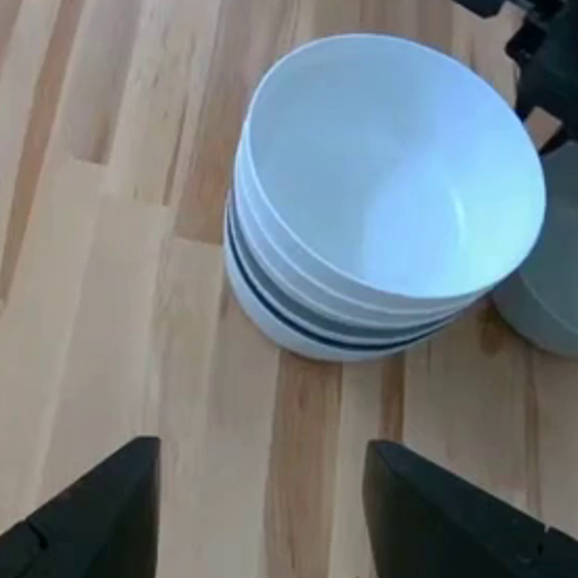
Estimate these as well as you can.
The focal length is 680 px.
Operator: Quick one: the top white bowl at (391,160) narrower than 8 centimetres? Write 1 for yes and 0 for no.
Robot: 0
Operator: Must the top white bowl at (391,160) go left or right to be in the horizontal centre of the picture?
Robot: Left.
